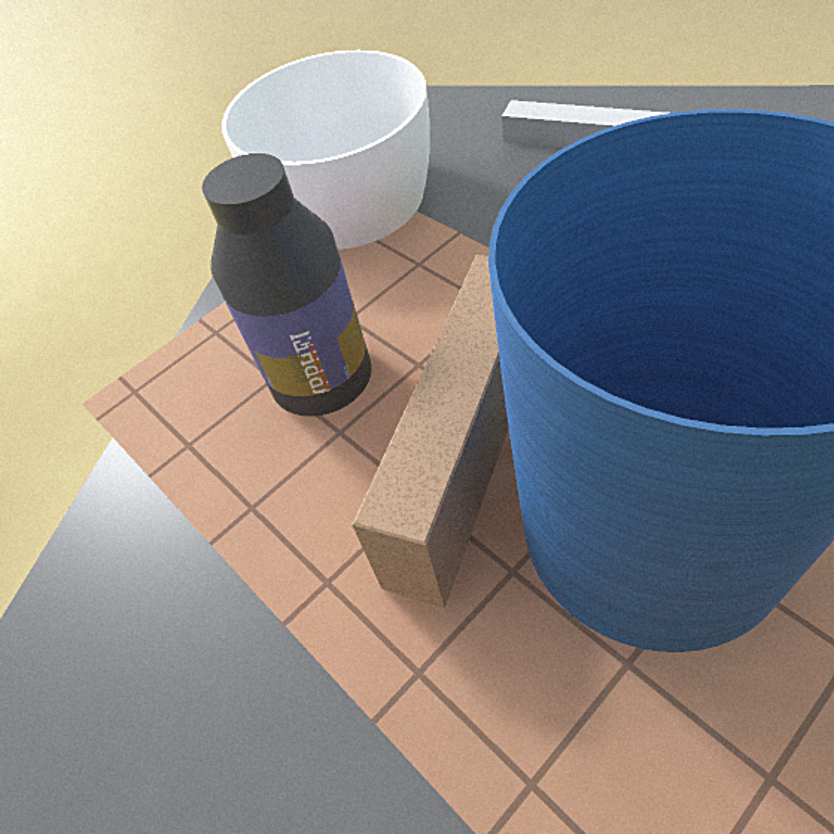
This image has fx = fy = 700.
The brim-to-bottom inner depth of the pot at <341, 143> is 0.058 metres.
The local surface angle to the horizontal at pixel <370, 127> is 77 degrees.
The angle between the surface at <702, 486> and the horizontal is 88 degrees.
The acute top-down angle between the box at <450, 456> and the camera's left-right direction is 70 degrees.
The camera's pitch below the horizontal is 52 degrees.
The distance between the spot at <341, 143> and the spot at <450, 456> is 0.280 metres.
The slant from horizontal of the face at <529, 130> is 90 degrees.
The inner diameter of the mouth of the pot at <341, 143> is 0.105 metres.
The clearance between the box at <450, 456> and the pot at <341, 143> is 0.089 metres.
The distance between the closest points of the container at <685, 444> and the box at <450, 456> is 0.014 metres.
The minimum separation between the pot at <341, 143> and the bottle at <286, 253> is 0.056 metres.
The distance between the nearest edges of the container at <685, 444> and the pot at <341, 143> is 0.156 metres.
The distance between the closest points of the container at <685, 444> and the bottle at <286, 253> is 0.088 metres.
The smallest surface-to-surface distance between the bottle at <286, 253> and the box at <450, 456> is 0.045 metres.
